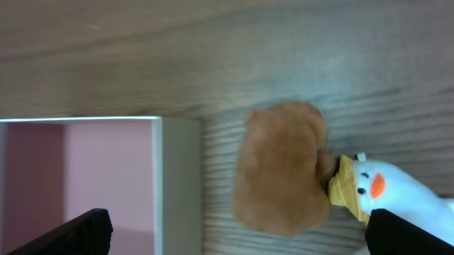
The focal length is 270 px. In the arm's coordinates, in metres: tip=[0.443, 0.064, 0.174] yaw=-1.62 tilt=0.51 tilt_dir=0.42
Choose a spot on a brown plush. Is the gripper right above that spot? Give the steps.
Brown plush: pixel (280, 177)
Going straight down, the gripper lands at: (271, 176)
Offset right in the picture ≈ 0.007 m
Offset up in the picture ≈ -0.001 m
Picture right, in the arm's axes = (cos(yaw), sin(yaw)) = (cos(-1.62), sin(-1.62)) = (-0.049, -0.999)
Picture up, in the arm's axes = (-sin(yaw), cos(yaw)) = (0.999, -0.049)
Move = offset right * picture right + offset up * picture up = 0.007 * (-0.049, -0.999) + (-0.001) * (0.999, -0.049) = (-0.001, -0.007) m
New position = tip + move = (0.443, 0.064) + (-0.001, -0.007) = (0.442, 0.057) m
Distance to move = sqrt((-0.001)^2 + (-0.007)^2) = 0.007 m
Lined up (within 0.02 m)? 0.007 < 0.02, so yes
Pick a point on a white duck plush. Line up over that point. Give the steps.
White duck plush: pixel (404, 202)
Going straight down, the gripper lands at: (271, 176)
Offset right in the picture ≈ 0.097 m
Offset up in the picture ≈ -0.019 m
Picture right, in the arm's axes = (cos(yaw), sin(yaw)) = (cos(-1.62), sin(-1.62)) = (-0.049, -0.999)
Picture up, in the arm's axes = (-sin(yaw), cos(yaw)) = (0.999, -0.049)
Move = offset right * picture right + offset up * picture up = 0.097 * (-0.049, -0.999) + (-0.019) * (0.999, -0.049) = (-0.024, -0.096) m
New position = tip + move = (0.443, 0.064) + (-0.024, -0.096) = (0.419, -0.032) m
Distance to move = sqrt((-0.024)^2 + (-0.096)^2) = 0.099 m
Lined up before moving (within 0.02 m)? 0.099 >= 0.02, so no
